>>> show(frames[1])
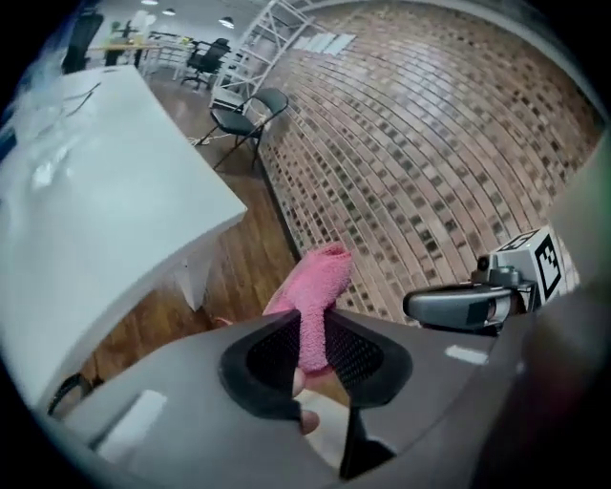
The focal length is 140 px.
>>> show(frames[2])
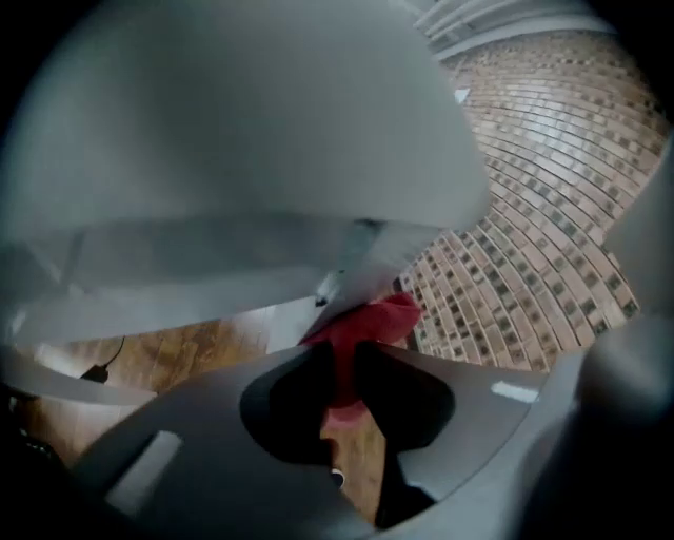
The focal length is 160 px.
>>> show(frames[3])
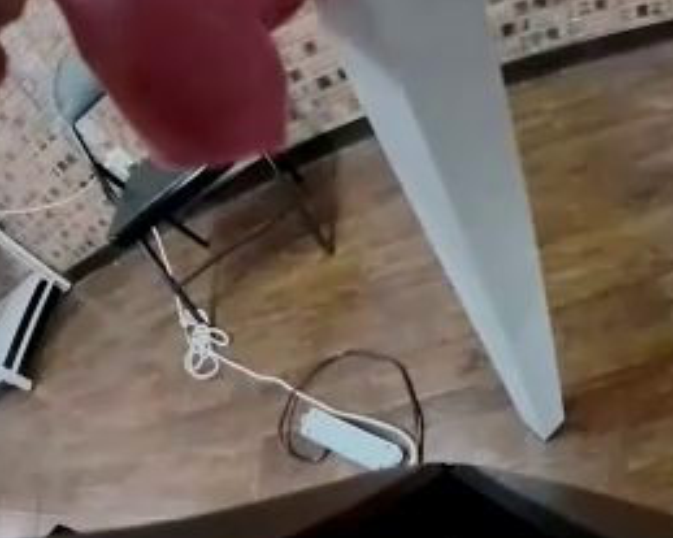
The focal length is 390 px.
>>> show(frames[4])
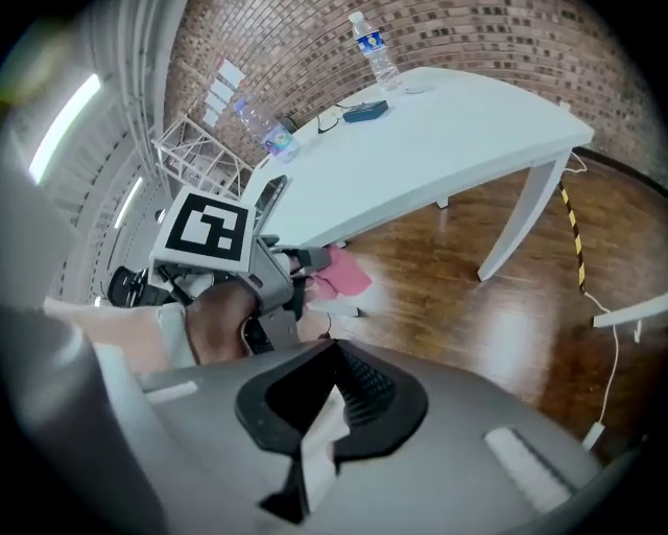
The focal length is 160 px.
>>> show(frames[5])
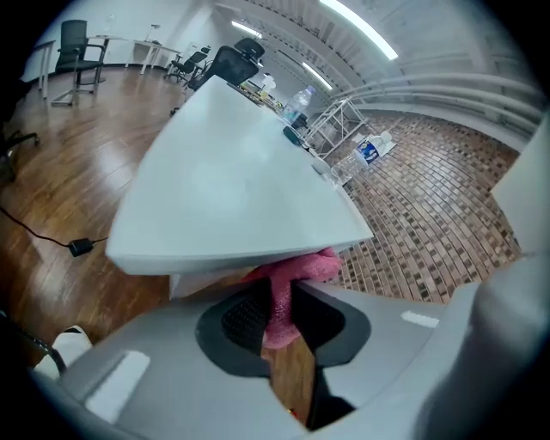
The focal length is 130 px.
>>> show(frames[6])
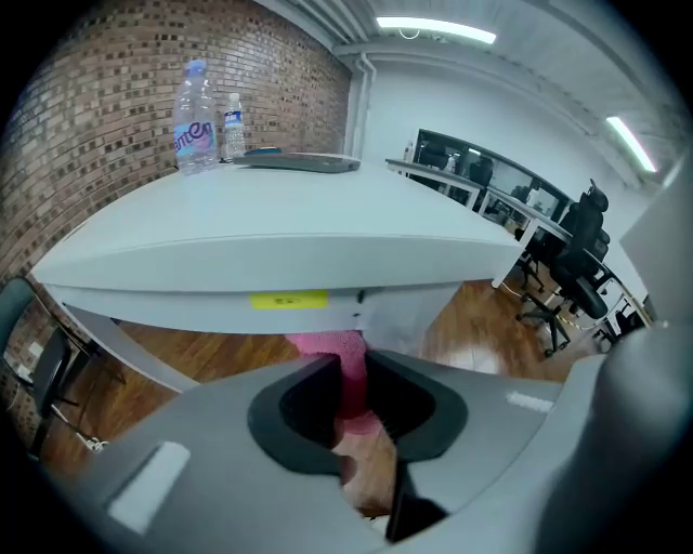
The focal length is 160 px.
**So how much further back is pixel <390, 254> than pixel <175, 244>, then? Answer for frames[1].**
55.8 cm

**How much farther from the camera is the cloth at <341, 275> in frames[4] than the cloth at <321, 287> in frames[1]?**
12.4 cm

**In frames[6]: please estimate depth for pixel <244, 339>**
71.5 cm

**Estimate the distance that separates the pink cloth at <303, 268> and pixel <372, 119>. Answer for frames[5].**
336.3 cm

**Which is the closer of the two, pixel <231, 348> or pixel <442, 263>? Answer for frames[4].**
pixel <231, 348>

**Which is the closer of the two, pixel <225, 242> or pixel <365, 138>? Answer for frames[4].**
pixel <225, 242>

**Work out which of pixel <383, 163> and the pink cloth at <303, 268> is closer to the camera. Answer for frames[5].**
the pink cloth at <303, 268>

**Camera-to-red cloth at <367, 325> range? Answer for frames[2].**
10.3 cm

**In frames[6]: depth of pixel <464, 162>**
182.8 cm

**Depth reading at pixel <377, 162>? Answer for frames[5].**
140.1 cm

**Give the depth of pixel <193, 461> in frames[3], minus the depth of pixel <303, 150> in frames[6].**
-89.2 cm

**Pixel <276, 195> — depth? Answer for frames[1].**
128.8 cm

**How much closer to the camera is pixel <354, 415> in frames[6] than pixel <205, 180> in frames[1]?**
5.0 cm

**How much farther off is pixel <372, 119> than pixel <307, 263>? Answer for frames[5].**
181.5 cm

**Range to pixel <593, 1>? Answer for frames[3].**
93.5 cm

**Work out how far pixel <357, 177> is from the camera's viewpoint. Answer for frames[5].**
160.3 cm

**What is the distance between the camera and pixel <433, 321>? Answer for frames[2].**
76.5 cm

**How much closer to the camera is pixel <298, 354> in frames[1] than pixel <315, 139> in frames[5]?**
300.2 cm

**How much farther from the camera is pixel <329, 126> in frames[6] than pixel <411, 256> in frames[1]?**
151.3 cm

